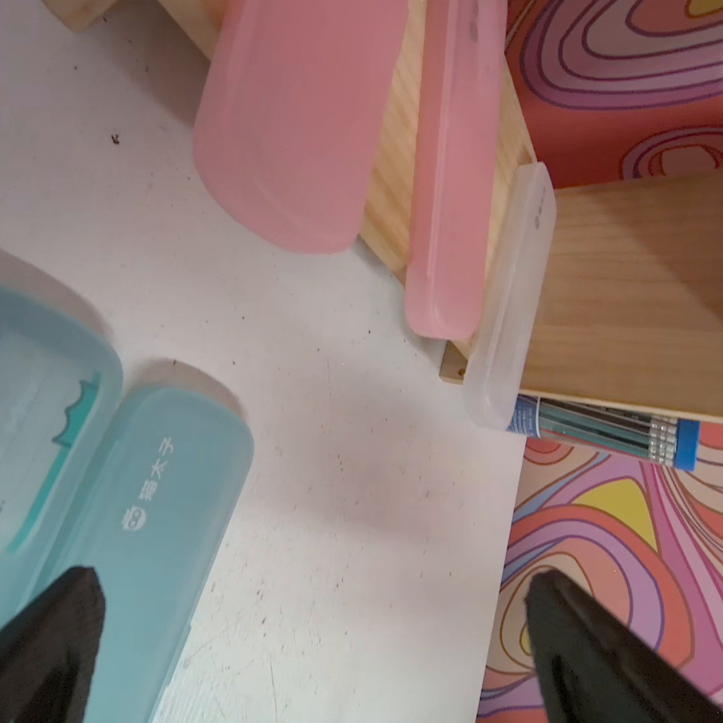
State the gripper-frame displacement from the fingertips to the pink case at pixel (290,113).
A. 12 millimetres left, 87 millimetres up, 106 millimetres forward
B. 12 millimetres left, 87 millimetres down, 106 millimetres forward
A. 12 millimetres left, 87 millimetres up, 106 millimetres forward
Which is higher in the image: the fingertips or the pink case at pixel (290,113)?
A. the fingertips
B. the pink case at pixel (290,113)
B. the pink case at pixel (290,113)
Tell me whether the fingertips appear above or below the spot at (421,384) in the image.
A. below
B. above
A. below
